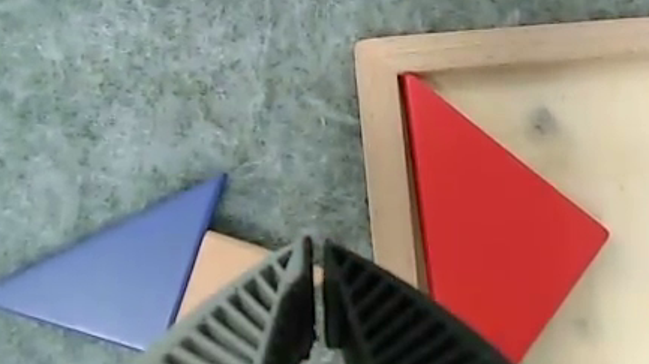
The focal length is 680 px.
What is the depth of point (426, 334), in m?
0.102
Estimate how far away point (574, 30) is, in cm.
16.1
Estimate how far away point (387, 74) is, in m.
0.157
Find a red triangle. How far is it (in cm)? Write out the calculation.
Pixel: (490, 226)
Edges: (426, 261), (512, 155)
Apparent size = √((512 - 426)² + (261 - 155)²) = 136 px
Actual size ≈ 3.1 cm
Distance = focal length · actual size / apparent size = 680 · 3.1 / 136 = 15.5 cm
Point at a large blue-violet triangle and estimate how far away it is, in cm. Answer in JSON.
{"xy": [108, 271], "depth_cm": 15.1}
